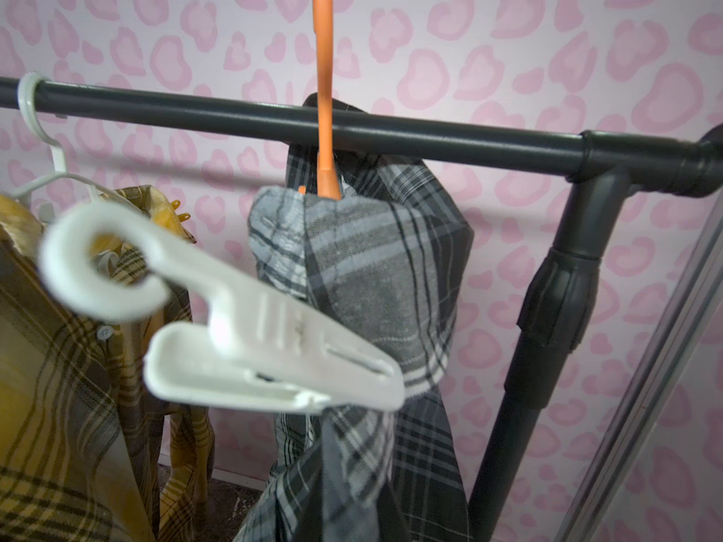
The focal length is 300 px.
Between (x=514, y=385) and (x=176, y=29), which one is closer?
(x=514, y=385)

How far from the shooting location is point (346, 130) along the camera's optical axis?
0.15 m

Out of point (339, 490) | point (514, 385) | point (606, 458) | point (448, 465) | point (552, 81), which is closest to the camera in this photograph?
point (339, 490)

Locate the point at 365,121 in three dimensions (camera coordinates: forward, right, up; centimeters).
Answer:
(15.0, 0.2, 6.9)

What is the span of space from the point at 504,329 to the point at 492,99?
32.7 centimetres

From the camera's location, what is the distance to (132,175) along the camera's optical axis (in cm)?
52.4

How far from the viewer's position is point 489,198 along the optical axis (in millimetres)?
458

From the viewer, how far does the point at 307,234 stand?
3.25 inches

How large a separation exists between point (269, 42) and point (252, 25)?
31 mm

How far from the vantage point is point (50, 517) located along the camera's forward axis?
195 millimetres

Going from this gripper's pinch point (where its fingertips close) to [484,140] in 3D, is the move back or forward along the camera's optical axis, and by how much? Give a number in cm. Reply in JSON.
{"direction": "forward", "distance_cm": 4.6}

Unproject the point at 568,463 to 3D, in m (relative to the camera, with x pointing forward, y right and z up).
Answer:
(0.573, 0.378, -0.329)

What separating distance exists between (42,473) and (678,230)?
0.71 meters

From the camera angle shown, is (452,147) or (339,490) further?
(452,147)

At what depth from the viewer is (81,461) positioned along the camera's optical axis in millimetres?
224

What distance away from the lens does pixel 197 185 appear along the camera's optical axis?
518 millimetres

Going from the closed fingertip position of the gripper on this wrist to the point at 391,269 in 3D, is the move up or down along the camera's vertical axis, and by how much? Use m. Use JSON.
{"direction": "up", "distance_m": 0.051}

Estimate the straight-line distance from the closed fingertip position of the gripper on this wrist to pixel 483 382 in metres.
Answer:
0.52

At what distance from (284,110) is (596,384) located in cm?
61.1

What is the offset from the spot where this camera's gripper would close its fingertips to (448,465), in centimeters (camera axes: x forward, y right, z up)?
(4.4, 4.3, -3.1)

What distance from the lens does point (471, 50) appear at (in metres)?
0.41

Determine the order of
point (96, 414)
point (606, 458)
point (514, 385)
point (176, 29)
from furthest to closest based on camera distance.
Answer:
point (606, 458)
point (176, 29)
point (96, 414)
point (514, 385)

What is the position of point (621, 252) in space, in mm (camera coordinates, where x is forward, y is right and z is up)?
(450, 369, 25)

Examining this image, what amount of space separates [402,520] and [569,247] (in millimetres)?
148

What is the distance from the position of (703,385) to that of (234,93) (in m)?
0.77

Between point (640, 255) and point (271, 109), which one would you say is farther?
point (640, 255)

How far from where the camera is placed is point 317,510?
72 millimetres
